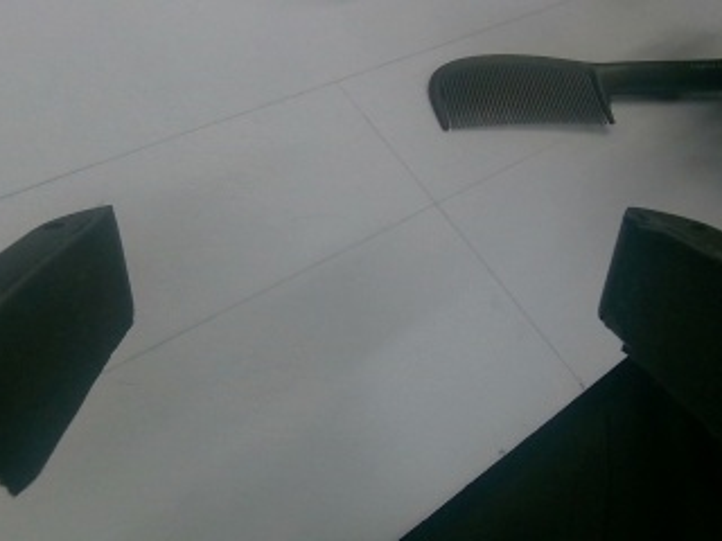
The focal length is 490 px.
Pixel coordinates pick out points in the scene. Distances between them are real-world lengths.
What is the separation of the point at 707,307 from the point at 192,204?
0.650 ft

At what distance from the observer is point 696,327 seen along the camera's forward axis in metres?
0.071

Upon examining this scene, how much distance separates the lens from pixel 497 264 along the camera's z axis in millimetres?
237

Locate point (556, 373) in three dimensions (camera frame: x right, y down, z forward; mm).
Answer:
(84, 45, 217)

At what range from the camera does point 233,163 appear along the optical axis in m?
0.234

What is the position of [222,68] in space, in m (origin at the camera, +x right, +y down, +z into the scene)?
(-0.075, -0.109, 0.261)

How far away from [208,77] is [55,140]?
8.3 cm

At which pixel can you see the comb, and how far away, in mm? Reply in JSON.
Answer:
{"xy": [533, 93], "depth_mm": 295}

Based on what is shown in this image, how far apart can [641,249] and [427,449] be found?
135 mm

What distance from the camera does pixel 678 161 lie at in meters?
0.296

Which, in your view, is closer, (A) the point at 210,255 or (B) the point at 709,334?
(B) the point at 709,334

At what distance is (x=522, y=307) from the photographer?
229mm

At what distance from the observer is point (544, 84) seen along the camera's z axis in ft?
0.980

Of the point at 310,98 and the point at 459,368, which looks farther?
the point at 310,98

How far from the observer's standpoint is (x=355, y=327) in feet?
0.680

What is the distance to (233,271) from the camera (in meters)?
0.208

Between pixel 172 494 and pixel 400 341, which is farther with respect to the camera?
pixel 400 341

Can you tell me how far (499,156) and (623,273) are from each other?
7.84 inches
